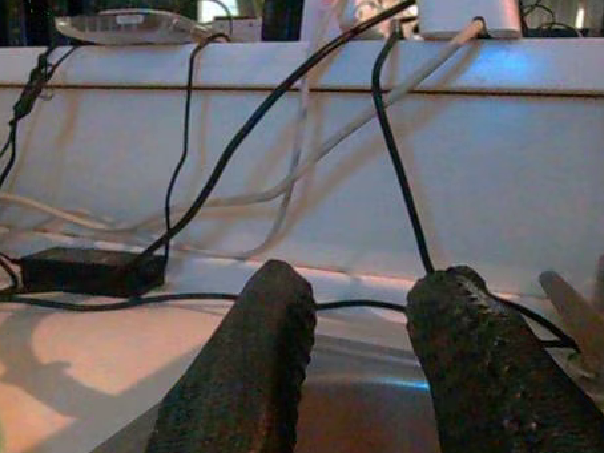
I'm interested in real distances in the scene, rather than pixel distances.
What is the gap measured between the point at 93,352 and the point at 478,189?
0.318 metres

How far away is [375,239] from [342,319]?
0.244ft

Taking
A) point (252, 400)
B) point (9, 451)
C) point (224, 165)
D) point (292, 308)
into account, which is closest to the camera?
point (252, 400)

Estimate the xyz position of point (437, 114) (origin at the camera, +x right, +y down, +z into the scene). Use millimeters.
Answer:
(106, -87, 414)

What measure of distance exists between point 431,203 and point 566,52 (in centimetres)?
14.5

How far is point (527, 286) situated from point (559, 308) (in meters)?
0.083

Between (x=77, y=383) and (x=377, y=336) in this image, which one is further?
(x=377, y=336)

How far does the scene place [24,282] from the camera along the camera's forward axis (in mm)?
535

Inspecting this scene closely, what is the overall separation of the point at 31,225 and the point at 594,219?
565 millimetres

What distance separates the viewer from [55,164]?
58.1 centimetres

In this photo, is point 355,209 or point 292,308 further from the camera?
point 355,209

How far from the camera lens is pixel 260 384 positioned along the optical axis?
66 mm

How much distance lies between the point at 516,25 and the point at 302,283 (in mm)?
337

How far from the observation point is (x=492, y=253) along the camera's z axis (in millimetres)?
418

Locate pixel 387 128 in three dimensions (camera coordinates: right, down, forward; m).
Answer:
(0.058, -0.066, 0.358)

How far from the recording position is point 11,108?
593 mm

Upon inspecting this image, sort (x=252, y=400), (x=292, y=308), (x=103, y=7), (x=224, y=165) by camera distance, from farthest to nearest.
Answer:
(x=103, y=7), (x=224, y=165), (x=292, y=308), (x=252, y=400)

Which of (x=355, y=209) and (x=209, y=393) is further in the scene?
(x=355, y=209)

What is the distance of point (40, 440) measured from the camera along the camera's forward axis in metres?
0.288

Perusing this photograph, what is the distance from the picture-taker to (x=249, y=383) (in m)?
0.066

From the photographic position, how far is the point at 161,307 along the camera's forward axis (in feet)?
1.604

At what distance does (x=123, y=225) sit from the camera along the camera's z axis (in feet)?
1.813

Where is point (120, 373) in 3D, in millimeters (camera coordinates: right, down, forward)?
(-124, 101, 367)
